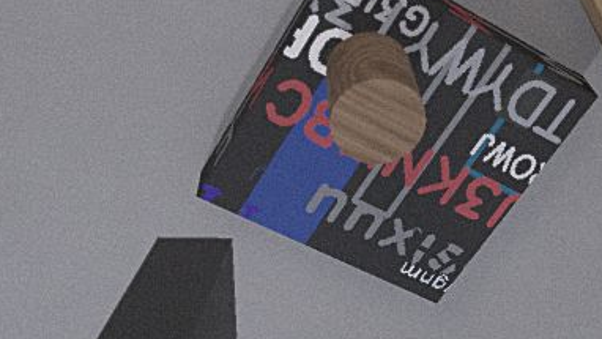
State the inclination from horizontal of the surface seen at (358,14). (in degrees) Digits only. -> 0
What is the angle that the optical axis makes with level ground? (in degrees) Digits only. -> 59
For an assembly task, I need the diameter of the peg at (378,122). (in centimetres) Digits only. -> 1.9
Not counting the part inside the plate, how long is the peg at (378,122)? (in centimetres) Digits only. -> 2.4
